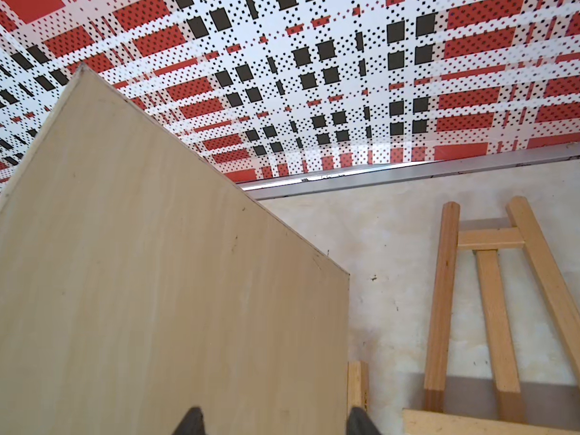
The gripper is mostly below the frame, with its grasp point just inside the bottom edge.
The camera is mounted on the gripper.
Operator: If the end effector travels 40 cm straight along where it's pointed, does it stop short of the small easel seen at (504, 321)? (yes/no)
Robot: No.
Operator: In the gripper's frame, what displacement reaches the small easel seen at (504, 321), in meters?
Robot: Go 0.24 m right, 0.12 m down and 0.20 m forward.
